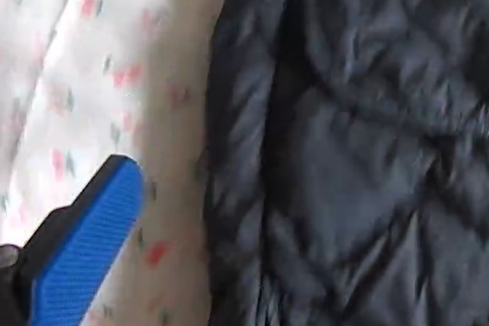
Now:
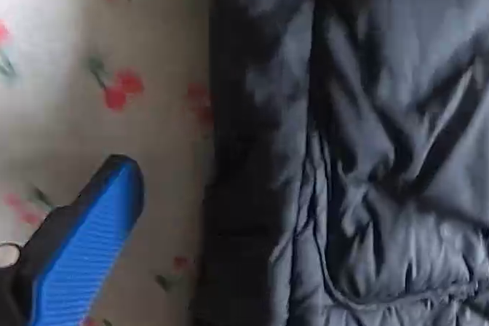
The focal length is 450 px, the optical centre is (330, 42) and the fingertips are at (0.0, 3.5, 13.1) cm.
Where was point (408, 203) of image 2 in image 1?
[344, 322]
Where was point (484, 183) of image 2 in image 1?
[404, 312]
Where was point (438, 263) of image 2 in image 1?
out of view
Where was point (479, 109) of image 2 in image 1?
[393, 262]
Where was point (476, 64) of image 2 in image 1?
[392, 229]
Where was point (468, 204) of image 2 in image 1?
[392, 324]
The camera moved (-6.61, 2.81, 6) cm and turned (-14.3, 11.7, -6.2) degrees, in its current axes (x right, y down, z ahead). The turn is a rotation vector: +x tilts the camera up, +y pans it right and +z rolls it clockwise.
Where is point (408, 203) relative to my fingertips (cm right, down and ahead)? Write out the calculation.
Match in image 1: (344, 322)
Lens distortion: large, but it mostly cancels out here
Without the rotation = (344, 322) rotated by (14.3, -11.7, 6.2) degrees = (233, 184)
Parallax in x = 233 − 408 = -175 px
Pixels from centre = 233 − 330 = -97 px
Depth = (focal length × move right − pixels from centre × move ahead) / parallax = (450 × (-6.61) − (-97) × 6) / (-175) = (-2974.5 − (-582)) / (-175) = -2392.5 / (-175) = 13.7 cm
Right of the camera ≈ 2.5 cm
Down from the camera ≈ 5.2 cm
From the fingertips = (right, down, depth) − fingertips = (2.5, 5.2, 13.7) − (0.0, 3.5, 13.1) = (2.5, 1.7, 0.6) cm
Would the fingertips close on that exact spot? maybe
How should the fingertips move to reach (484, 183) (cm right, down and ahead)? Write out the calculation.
Match in image 1: (404, 312)
Lens distortion: large, but it mostly cancels out here
Without the rotation = (404, 312) rotated by (14.3, -11.7, 6.2) degrees = (288, 176)
Parallax in x = 288 − 484 = -196 px
Pixels from centre = 288 − 330 = -42 px
Depth = (focal length × move right − pixels from centre × move ahead) / parallax = (450 × (-6.61) − (-42) × 6) / (-196) = (-2974.5 − (-252)) / (-196) = -2722.5 / (-196) = 13.9 cm
Right of the camera ≈ 5.1 cm
Down from the camera ≈ 4.7 cm
From the fingertips = (right, down, depth) − fingertips = (5.1, 4.7, 13.9) − (0.0, 3.5, 13.1) = (5.1, 1.2, 0.8) cm
Would the fingertips close on that exact spot? no
